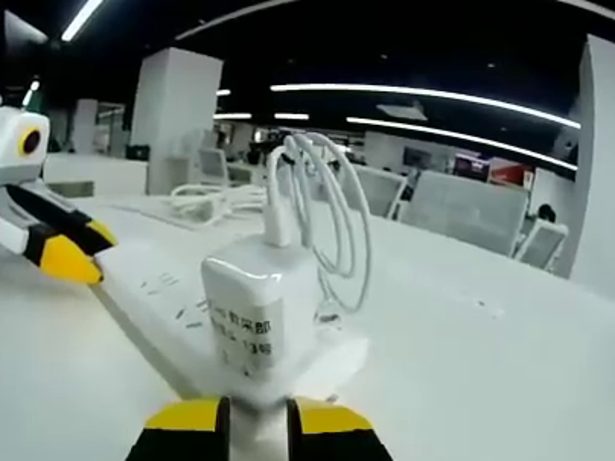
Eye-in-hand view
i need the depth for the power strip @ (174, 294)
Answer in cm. The camera is 18.8 cm from the power strip @ (174, 294).
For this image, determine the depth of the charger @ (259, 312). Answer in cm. Maybe 10.8 cm.
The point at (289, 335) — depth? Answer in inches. It's roughly 4.6 in from the lens.
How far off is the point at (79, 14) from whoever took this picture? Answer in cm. It's 249.4 cm away.
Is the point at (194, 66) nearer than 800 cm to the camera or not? Yes
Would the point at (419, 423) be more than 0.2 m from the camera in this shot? No
